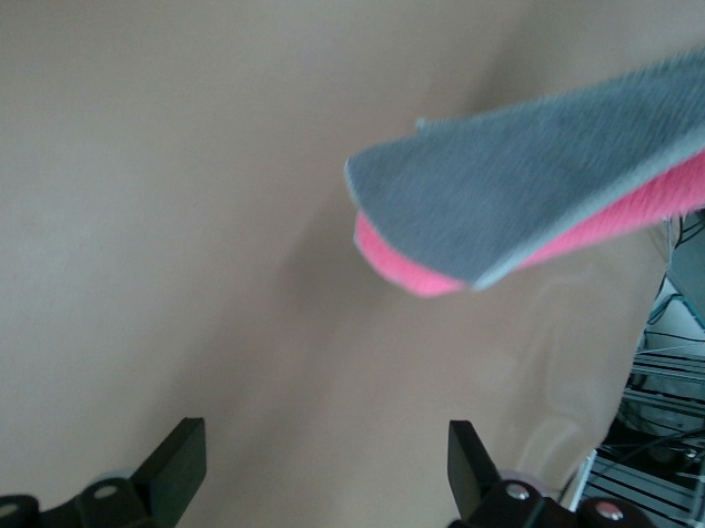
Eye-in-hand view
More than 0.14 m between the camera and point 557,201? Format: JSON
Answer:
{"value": true}
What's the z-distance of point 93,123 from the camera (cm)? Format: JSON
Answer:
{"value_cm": 43.2}
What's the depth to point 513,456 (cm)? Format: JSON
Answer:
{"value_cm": 68.1}
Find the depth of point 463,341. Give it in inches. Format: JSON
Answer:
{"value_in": 25.3}
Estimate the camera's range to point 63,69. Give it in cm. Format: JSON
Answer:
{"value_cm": 42.3}
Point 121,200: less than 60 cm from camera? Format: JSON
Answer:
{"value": true}
